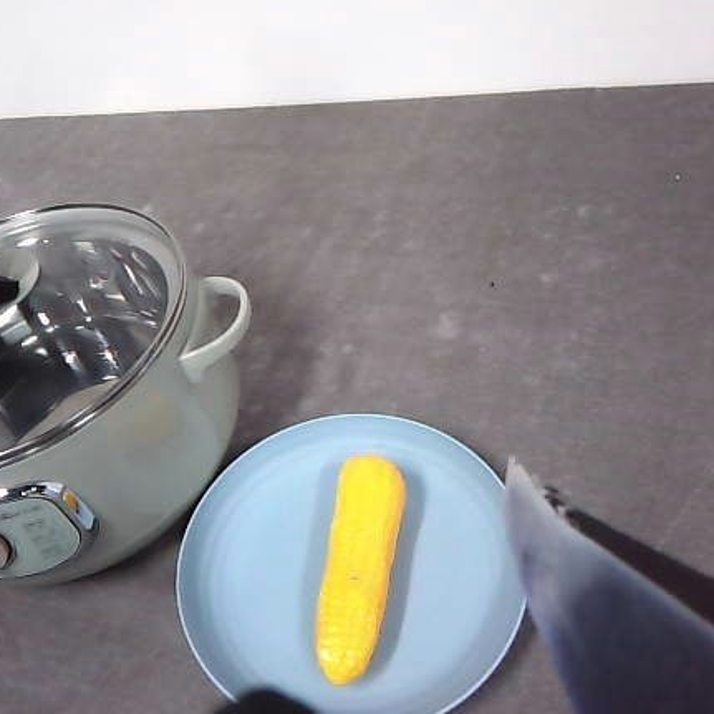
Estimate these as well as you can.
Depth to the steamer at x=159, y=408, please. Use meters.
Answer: 0.421 m
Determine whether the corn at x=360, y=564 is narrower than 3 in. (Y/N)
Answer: Y
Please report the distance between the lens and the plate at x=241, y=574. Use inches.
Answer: 17.7 in
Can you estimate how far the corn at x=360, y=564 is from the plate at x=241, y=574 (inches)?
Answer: 3.3 in
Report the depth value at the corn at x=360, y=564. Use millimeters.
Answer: 402 mm
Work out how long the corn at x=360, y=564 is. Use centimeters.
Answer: 12.8 cm
